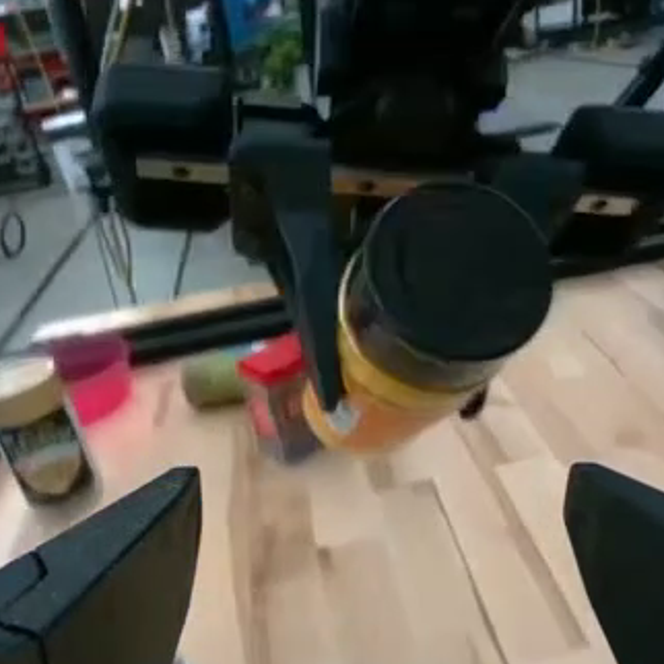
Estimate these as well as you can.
Of left or right, which half of the picture lacks the black lid?
Left
If the pink cup were turned to face toward the black lid, which way would it face in the image, right or left?
Right
Adding atmospheric haze in post, where far objects fade toward gray, which of the black lid or the pink cup would fade more toward gray?
The pink cup
Bucketing x into two bins where bin 0 is the left half, which does the pink cup fall in, column 1 or column 0?
Column 0
Under the convention that brightness falls off with distance from the lens in a depth image, which object shows up more brightly, the black lid or the pink cup?
The black lid
